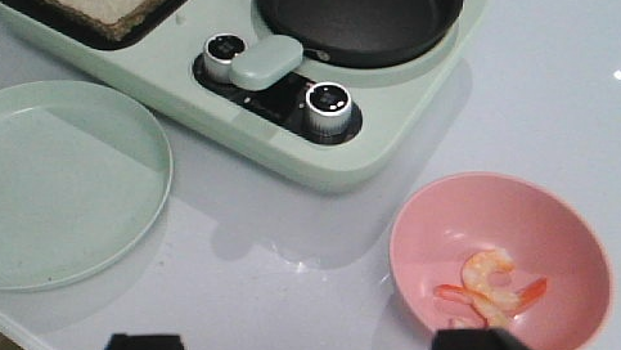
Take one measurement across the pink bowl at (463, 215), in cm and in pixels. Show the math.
Physical size: about 13.3 cm
Edge pixels: (391, 234), (611, 288)
Size in the image = sqrt((611 - 391)^2 + (288 - 234)^2) = 227 px
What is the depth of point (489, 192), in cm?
42.4
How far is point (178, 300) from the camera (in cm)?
42.2
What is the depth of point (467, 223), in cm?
43.5
